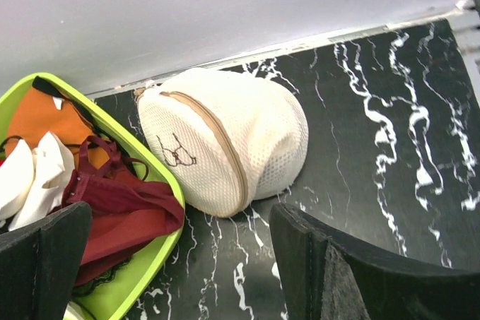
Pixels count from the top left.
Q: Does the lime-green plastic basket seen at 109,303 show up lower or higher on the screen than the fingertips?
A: lower
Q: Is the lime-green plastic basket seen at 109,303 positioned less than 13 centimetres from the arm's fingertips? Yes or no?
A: no
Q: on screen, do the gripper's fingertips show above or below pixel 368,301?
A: above
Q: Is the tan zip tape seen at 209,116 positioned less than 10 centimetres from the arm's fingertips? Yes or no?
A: no
